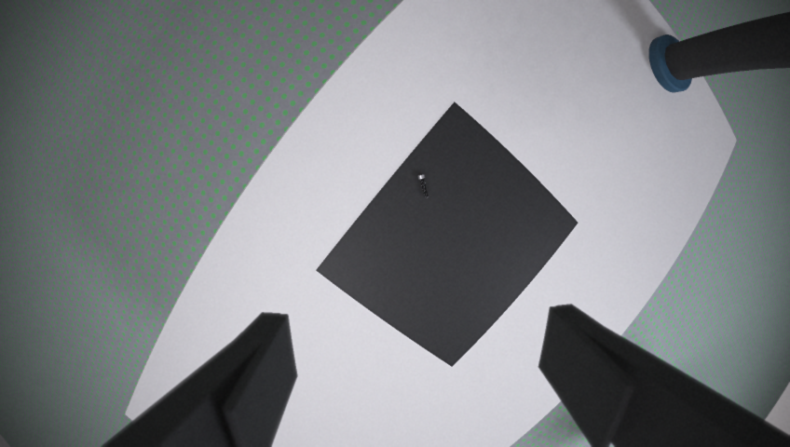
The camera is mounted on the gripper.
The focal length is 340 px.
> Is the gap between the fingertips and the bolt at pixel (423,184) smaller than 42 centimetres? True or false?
True.
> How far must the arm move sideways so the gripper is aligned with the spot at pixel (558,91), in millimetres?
202 millimetres right.
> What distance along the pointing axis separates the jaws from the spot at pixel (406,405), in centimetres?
Roughly 28.8 centimetres.
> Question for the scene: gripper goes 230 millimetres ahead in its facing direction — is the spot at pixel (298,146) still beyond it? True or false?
True.
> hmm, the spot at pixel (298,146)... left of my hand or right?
Left.
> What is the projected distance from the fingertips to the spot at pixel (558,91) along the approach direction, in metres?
Roughly 0.299 metres.
